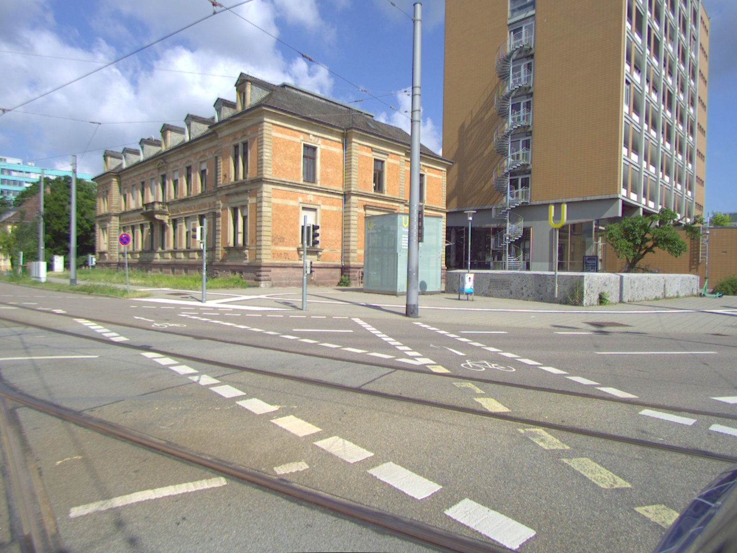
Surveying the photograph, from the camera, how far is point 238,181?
29555 mm

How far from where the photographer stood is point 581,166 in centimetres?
4204

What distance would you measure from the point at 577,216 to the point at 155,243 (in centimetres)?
3888

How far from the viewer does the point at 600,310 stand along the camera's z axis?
18.3 meters

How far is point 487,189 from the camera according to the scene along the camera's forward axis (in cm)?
4831

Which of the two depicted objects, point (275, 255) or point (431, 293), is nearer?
point (431, 293)

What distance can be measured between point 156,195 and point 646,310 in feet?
129

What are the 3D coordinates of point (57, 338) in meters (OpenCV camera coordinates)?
(-5.85, 1.13, 8.27)

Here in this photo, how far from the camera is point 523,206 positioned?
4775 centimetres

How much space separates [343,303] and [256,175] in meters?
13.4

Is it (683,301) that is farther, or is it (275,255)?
(275,255)

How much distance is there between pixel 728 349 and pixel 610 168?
34412mm

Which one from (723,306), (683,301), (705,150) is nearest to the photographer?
(723,306)

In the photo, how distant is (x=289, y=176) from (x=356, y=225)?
6.13m

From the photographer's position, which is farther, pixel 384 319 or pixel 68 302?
pixel 68 302

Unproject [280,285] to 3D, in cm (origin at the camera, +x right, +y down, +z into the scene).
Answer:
(-562, 55, 2877)

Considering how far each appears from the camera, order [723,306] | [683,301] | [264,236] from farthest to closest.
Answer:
[264,236], [683,301], [723,306]

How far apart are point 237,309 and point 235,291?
7476mm

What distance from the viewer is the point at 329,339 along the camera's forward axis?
9.40 metres

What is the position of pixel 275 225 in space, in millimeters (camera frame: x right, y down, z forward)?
(-5910, -3143, 28624)

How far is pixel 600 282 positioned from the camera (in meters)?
21.3

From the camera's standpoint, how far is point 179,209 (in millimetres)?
37979

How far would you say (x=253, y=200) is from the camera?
28694 mm
